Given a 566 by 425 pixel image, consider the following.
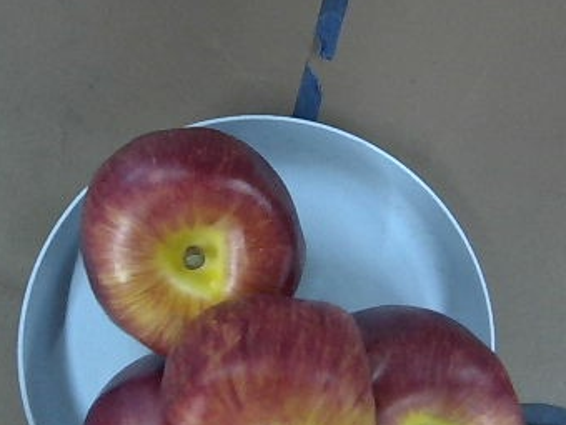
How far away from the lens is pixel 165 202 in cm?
23.9

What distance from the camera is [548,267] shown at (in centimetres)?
32.7

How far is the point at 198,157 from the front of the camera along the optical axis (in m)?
0.244

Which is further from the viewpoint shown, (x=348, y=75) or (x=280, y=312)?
(x=348, y=75)

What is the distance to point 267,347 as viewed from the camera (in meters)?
0.196

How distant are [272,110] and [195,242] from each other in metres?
0.087

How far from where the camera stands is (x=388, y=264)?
12.36 inches

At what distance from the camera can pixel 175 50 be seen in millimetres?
303

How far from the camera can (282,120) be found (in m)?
0.289

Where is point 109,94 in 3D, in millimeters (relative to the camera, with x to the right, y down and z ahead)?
(-69, -47, 302)

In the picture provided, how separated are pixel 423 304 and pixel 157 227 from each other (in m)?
0.128

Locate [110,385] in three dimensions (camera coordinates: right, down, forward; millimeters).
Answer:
(-62, 62, 277)

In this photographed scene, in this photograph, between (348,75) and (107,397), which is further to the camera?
(348,75)

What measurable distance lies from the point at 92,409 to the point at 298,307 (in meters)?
0.108

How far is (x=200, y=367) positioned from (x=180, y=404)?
0.40 inches

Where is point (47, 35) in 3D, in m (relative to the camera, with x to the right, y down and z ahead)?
(-0.093, -0.070, 0.297)

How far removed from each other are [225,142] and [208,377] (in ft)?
0.286

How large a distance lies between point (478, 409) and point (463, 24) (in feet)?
0.496

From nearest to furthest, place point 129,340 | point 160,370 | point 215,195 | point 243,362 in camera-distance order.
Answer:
point 243,362 → point 215,195 → point 160,370 → point 129,340

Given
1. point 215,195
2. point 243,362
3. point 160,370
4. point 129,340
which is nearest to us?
point 243,362

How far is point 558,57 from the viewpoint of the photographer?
0.319 metres

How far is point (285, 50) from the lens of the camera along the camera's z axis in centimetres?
30.7

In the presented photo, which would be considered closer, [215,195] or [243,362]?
[243,362]
